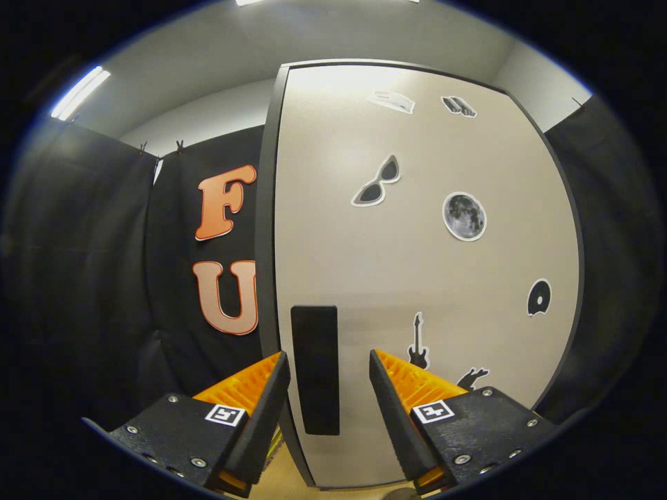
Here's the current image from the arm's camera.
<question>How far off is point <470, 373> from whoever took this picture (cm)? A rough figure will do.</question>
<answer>That's 15 centimeters.</answer>
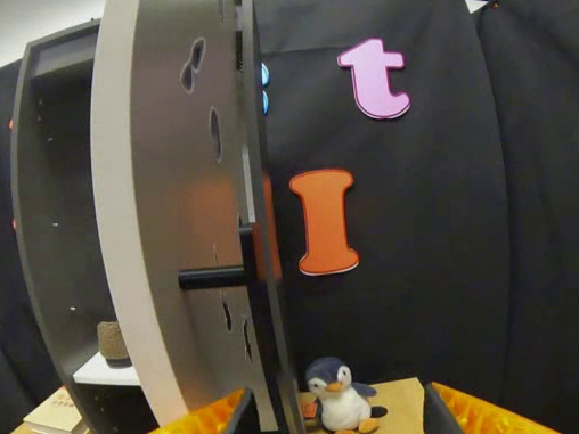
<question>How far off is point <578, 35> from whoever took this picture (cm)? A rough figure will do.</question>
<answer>That's 57 centimeters.</answer>
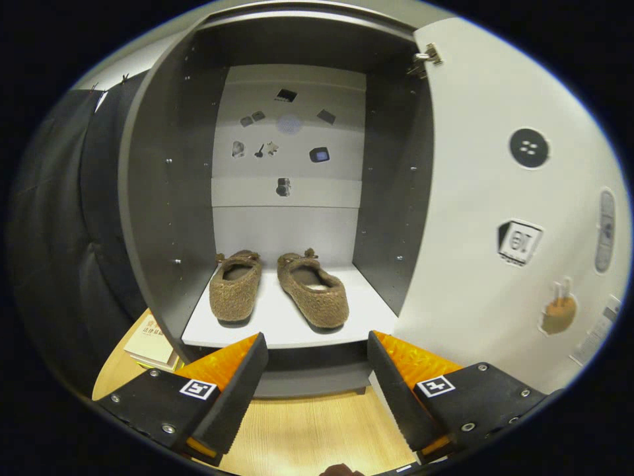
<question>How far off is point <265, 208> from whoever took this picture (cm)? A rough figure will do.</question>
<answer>That's 46 centimeters.</answer>
